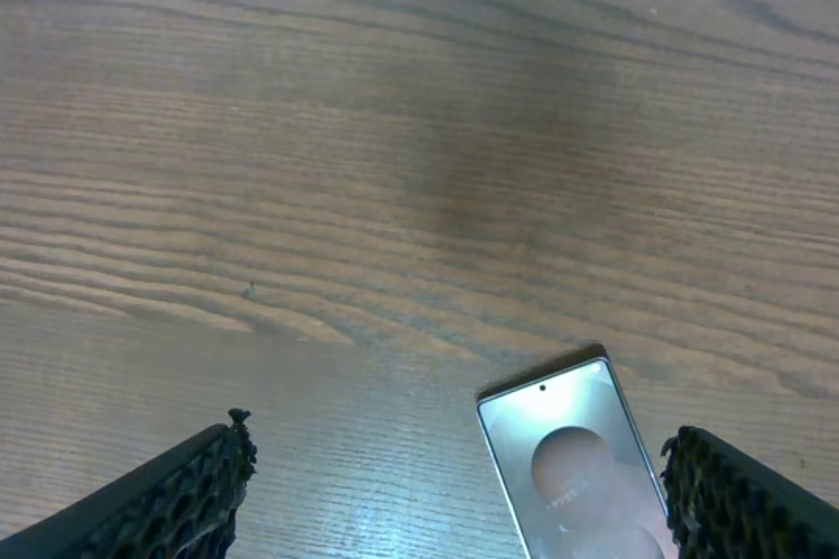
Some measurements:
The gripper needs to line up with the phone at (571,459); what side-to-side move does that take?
Best guess: 2.4 in right.
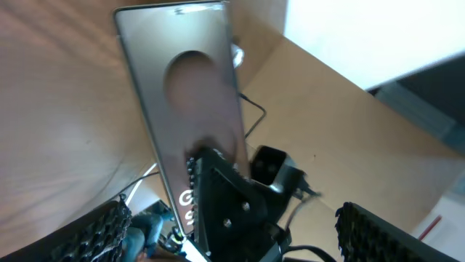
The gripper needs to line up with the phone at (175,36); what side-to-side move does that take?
Best guess: 1.4 in left.
